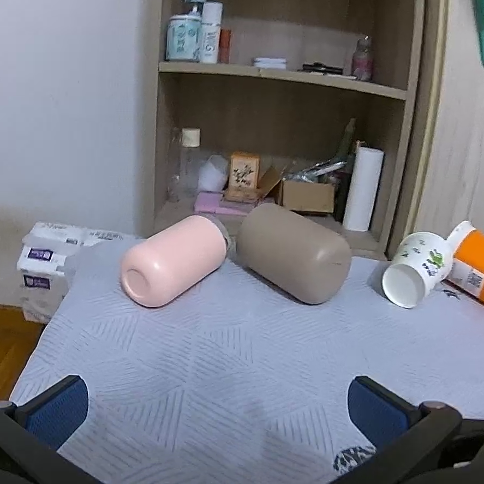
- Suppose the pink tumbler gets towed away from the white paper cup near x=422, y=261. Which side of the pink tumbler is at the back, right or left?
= right
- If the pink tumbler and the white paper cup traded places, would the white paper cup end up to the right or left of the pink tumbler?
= left
